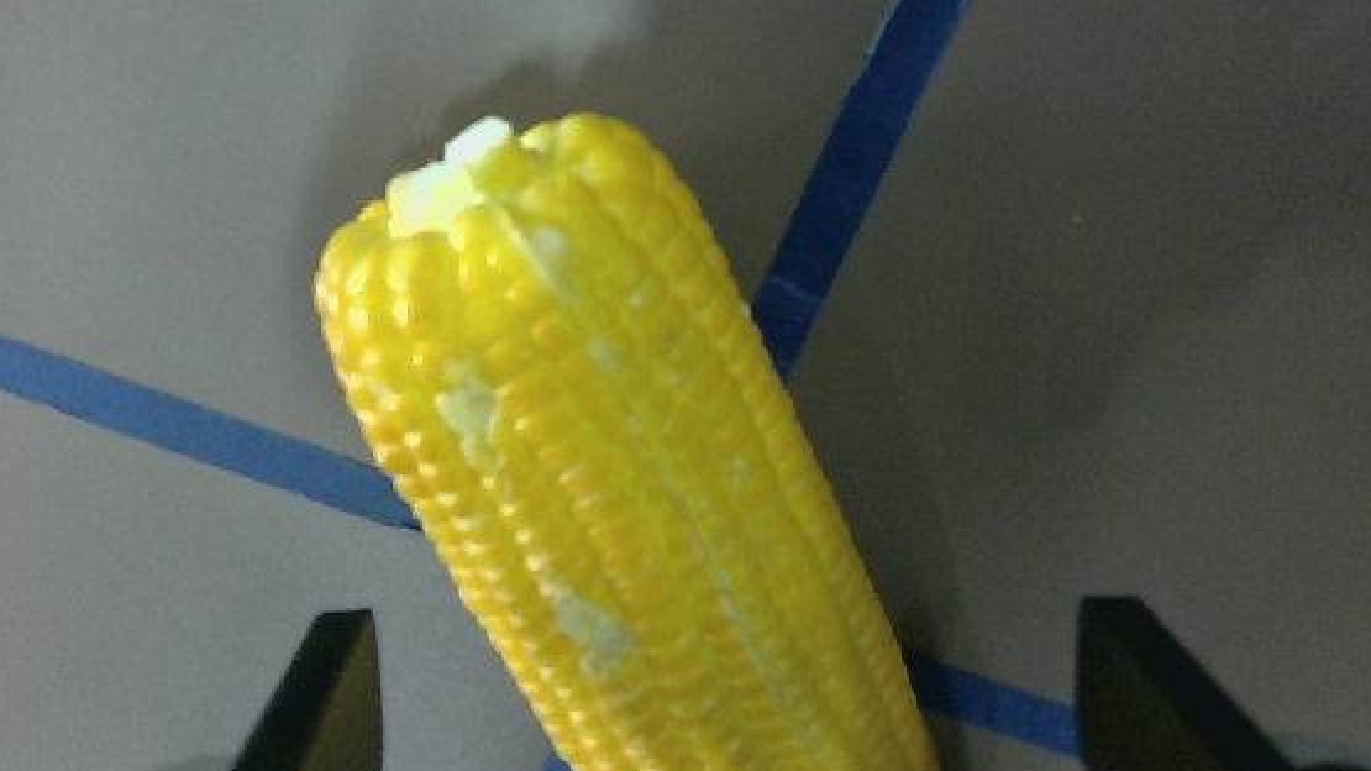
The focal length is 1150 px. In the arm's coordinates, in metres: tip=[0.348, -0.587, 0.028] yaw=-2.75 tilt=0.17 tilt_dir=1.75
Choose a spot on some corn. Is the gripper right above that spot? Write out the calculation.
Corn: at (623, 488)
Spot straight below the gripper: (718, 630)
Error right in the image ≈ -0.011 m
Error up in the image ≈ 0.033 m
Image right, in the arm's axes = (cos(yaw), sin(yaw)) = (cos(-2.75), sin(-2.75)) = (-0.924, -0.382)
Image up, in the arm's axes = (-sin(yaw), cos(yaw)) = (0.382, -0.924)
Move = error right * image right + error up * image up = -0.011 * (-0.924, -0.382) + 0.033 * (0.382, -0.924) = (0.023, -0.026) m
Goal = tip + move = (0.348, -0.587) + (0.023, -0.026) = (0.371, -0.613) m
Distance to move = sqrt(0.023^2 + (-0.026)^2) = 0.035 m
Lined up (within 0.02 m)? 0.035 >= 0.02, so no
